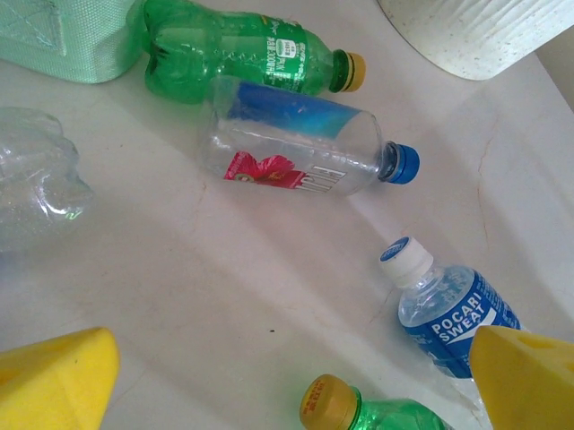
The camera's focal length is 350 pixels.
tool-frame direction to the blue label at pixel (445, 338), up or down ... down
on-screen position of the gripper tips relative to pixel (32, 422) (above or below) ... above
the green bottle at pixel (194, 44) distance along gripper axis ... 159 mm
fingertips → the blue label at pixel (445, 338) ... 161 mm
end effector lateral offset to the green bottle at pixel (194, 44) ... left 57 mm
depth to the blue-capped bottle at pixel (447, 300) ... 214 mm
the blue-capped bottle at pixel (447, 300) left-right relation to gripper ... right
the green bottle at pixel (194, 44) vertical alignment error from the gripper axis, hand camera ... up 73 mm
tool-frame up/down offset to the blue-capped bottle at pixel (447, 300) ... down 68 mm
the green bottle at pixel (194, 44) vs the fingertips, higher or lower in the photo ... higher
